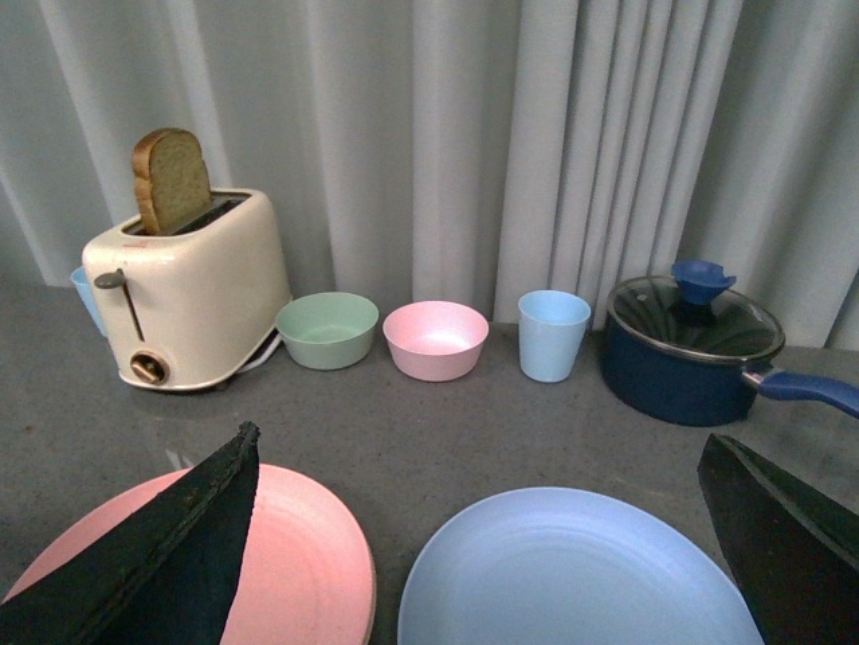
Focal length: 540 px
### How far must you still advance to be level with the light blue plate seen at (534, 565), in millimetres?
approximately 172 mm

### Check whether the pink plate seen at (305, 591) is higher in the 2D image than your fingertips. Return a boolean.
false

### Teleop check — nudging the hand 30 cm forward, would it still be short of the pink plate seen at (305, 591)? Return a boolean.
false

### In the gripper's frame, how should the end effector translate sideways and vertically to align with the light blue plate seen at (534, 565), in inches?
2.6 in to the right, 10.6 in down

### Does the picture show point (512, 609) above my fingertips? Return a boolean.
false

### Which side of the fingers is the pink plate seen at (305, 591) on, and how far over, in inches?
3.6 in to the left

